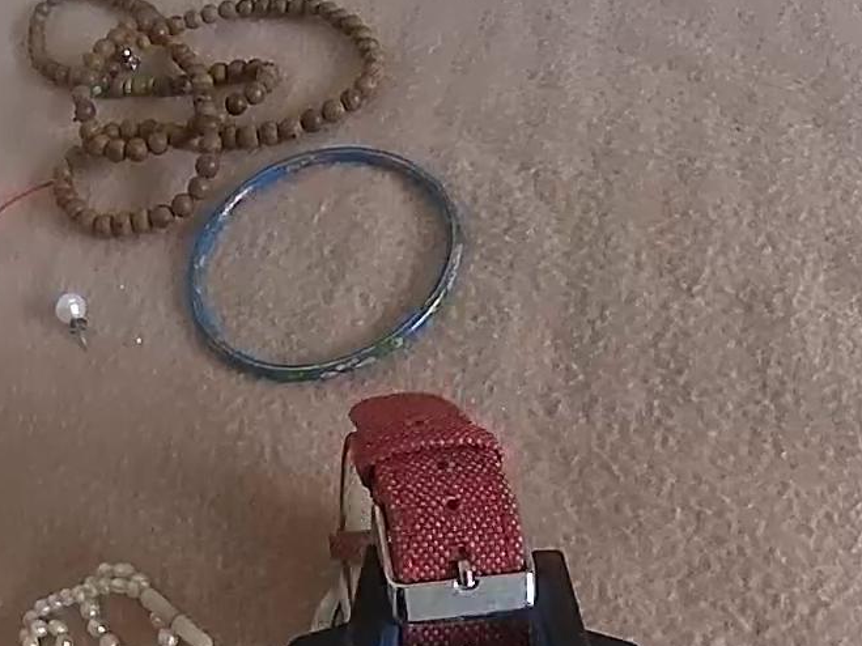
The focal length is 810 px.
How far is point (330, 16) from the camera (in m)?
0.244
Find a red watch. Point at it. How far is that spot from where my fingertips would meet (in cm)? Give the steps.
Where the fingertips would meet: at (457, 578), depth: about 12.9 cm
Red watch: at (448, 531), depth: about 10.5 cm
Forward = object depth - fingertip depth = 10.5 - 12.9 = -2.4 cm
Right of the fingertips: about -0.1 cm
Down from the fingertips: about -1.3 cm
Straight-line distance = sqrt(forward^2 + right^2 + down^2) = sqrt((-2.4)^2 + (-0.1)^2 + (-1.3)^2) = 2.7 cm
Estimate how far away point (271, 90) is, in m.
0.234
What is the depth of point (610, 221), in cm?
19.7
